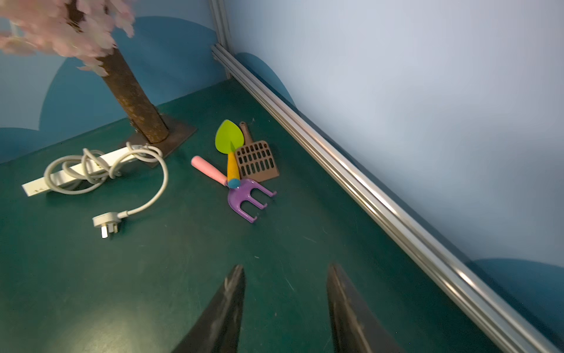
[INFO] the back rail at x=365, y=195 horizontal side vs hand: right
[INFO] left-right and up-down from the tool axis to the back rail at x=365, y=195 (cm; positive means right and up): (13.5, -9.8)
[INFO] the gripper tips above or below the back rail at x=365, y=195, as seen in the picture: below
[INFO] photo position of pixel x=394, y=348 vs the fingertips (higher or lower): lower
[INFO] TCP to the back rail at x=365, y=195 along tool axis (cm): 20.8
